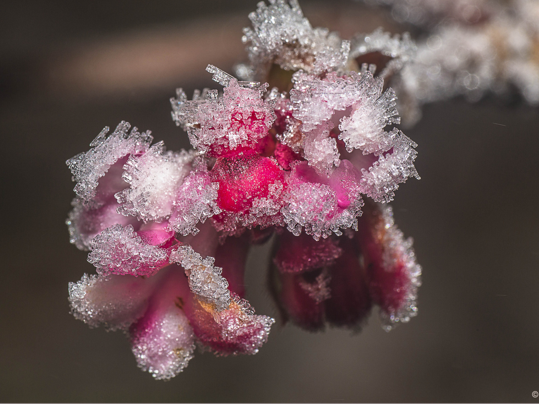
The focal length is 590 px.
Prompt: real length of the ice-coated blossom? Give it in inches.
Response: Approx. 1.1 inches.

